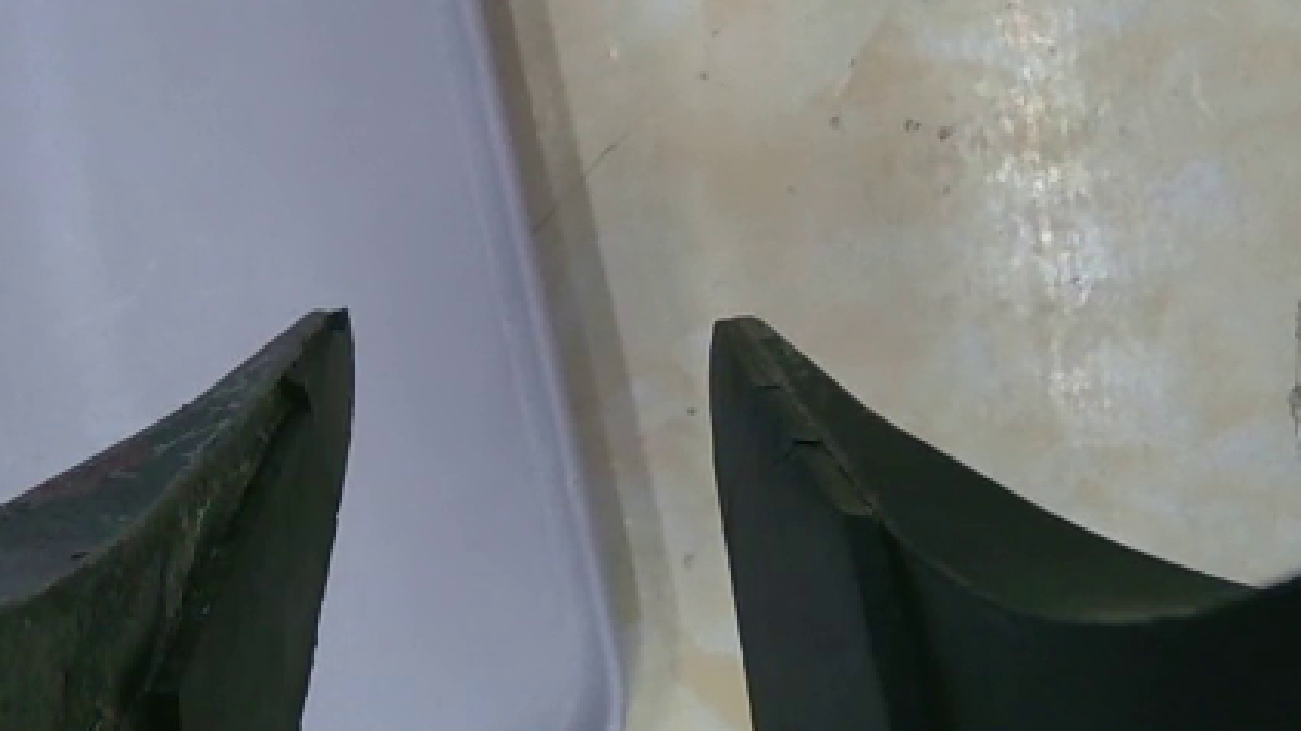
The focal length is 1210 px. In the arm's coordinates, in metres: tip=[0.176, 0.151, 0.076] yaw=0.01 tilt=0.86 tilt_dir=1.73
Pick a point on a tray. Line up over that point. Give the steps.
Tray: at (32, 50)
Where the gripper would land: (600, 296)
Gap right in the picture ~ -0.106 m
Gap up in the picture ~ 0.043 m
Picture right, in the arm's axes = (cos(yaw), sin(yaw)) = (cos(0.01), sin(0.01)) = (1.000, 0.010)
Picture up, in the arm's axes = (-sin(yaw), cos(yaw)) = (-0.010, 1.000)
Move = gap right * picture right + gap up * picture up = -0.106 * (1.000, 0.010) + 0.043 * (-0.010, 1.000) = (-0.106, 0.042) m
New position = tip + move = (0.176, 0.151) + (-0.106, 0.042) = (0.070, 0.193) m
Distance to move = sqrt((-0.106)**2 + 0.042**2) = 0.114 m
Lined up before the move (within 0.02 m)? 0.114 >= 0.02, so no
